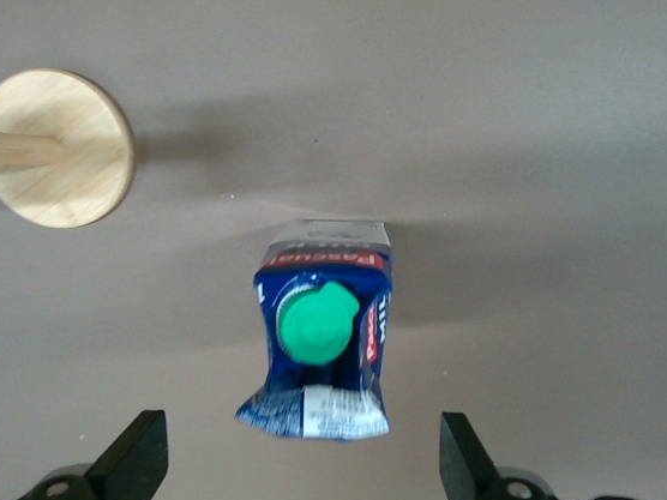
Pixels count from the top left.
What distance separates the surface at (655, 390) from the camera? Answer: Depth: 39.9 centimeters.
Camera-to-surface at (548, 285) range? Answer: The surface at (548, 285) sits about 38.6 centimeters away.
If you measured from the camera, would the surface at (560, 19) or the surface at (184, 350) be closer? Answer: The surface at (560, 19) is nearer the lens.
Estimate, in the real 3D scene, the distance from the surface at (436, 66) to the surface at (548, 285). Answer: Around 20.0 centimeters, point to point.
